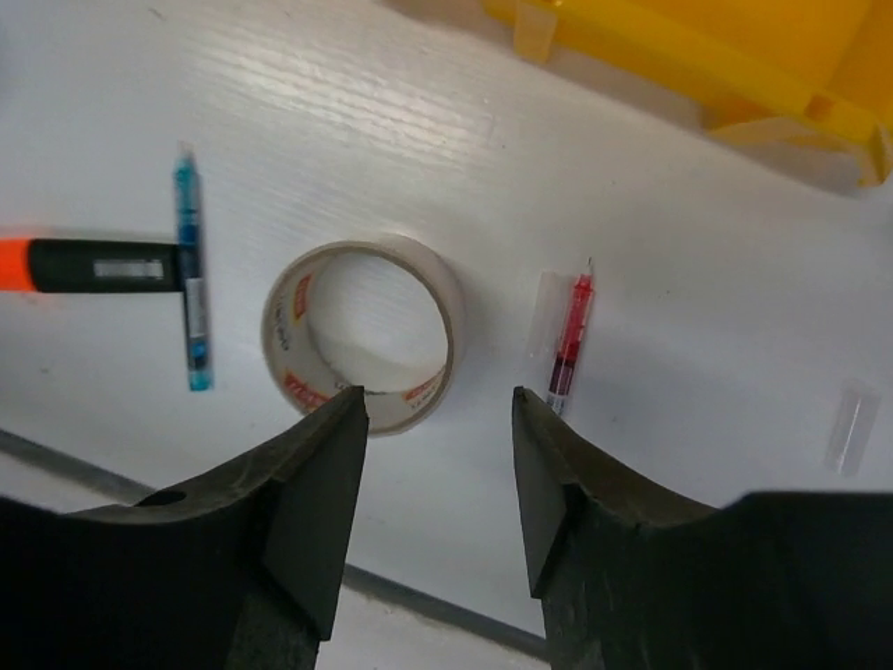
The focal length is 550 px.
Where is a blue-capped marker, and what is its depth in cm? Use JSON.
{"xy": [187, 184], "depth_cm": 26.0}
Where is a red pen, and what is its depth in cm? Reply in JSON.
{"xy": [583, 289], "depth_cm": 25.4}
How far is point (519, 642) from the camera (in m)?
0.31
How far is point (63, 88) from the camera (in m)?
0.26
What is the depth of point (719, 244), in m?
0.24
